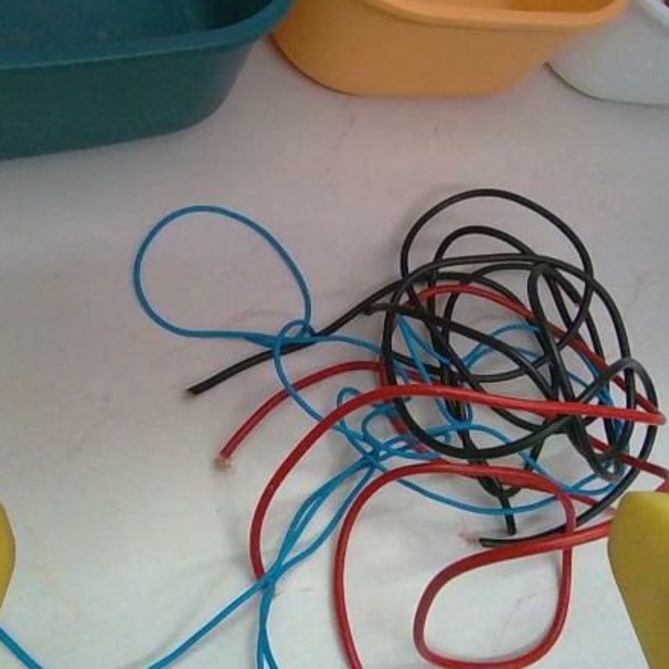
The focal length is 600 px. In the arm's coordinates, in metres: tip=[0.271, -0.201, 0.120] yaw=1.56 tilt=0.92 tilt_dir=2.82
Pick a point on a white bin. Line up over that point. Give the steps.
White bin: pixel (662, 58)
Going straight down, the gripper lands at: (184, 544)
Offset right in the picture ≈ 0.208 m
Offset up in the picture ≈ 0.220 m
Picture right, in the arm's axes = (cos(yaw), sin(yaw)) = (cos(1.56), sin(1.56)) = (0.011, 1.000)
Picture up, in the arm's axes = (-sin(yaw), cos(yaw)) = (-1.000, 0.011)
Move = offset right × picture right + offset up × picture up = 0.208 × (0.011, 1.000) + 0.220 × (-1.000, 0.011) = (-0.218, 0.210) m
New position = tip + move = (0.271, -0.201) + (-0.218, 0.210) = (0.053, 0.009) m
Length of the move = √((-0.218)² + 0.210²) = 0.303 m
Lined up to begin with (within 0.02 m)? 0.303 ≥ 0.02, so no
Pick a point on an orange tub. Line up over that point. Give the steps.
Orange tub: pixel (395, 14)
Going straight down, the gripper lands at: (184, 544)
Offset right in the picture ≈ 0.049 m
Offset up in the picture ≈ 0.171 m
Picture right, in the arm's axes = (cos(yaw), sin(yaw)) = (cos(1.56), sin(1.56)) = (0.011, 1.000)
Picture up, in the arm's axes = (-sin(yaw), cos(yaw)) = (-1.000, 0.011)
Move = offset right × picture right + offset up × picture up = 0.049 × (0.011, 1.000) + 0.171 × (-1.000, 0.011) = (-0.170, 0.051) m
New position = tip + move = (0.271, -0.201) + (-0.170, 0.051) = (0.101, -0.150) m
Length of the move = √((-0.170)² + 0.051²) = 0.177 m
Lined up to begin with (within 0.02 m)? 0.177 ≥ 0.02, so no
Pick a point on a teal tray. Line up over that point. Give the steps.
Teal tray: pixel (32, 37)
Going straight down, the gripper lands at: (184, 544)
Offset right in the picture ≈ -0.072 m
Offset up in the picture ≈ 0.175 m
Picture right, in the arm's axes = (cos(yaw), sin(yaw)) = (cos(1.56), sin(1.56)) = (0.011, 1.000)
Picture up, in the arm's axes = (-sin(yaw), cos(yaw)) = (-1.000, 0.011)
Move = offset right × picture right + offset up × picture up = -0.072 × (0.011, 1.000) + 0.175 × (-1.000, 0.011) = (-0.176, -0.070) m
New position = tip + move = (0.271, -0.201) + (-0.176, -0.070) = (0.095, -0.271) m
Length of the move = √((-0.176)² + (-0.070)²) = 0.189 m
Lined up to begin with (within 0.02 m)? 0.189 ≥ 0.02, so no
